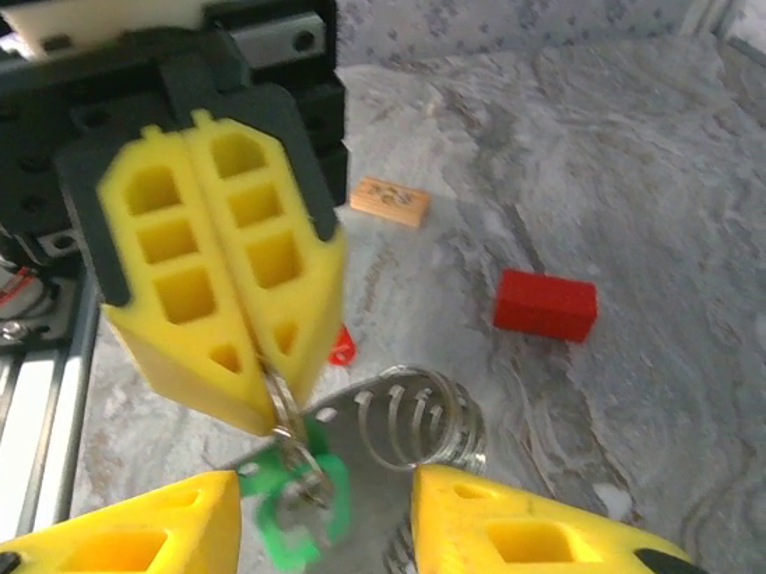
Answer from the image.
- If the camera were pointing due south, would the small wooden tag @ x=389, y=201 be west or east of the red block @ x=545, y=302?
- east
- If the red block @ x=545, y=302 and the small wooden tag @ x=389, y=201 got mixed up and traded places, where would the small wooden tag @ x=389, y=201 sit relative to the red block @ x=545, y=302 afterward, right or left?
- right
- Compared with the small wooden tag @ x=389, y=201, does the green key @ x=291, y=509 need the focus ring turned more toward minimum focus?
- yes
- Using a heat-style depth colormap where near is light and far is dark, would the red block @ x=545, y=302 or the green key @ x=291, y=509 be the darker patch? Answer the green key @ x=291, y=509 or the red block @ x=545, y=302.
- the red block
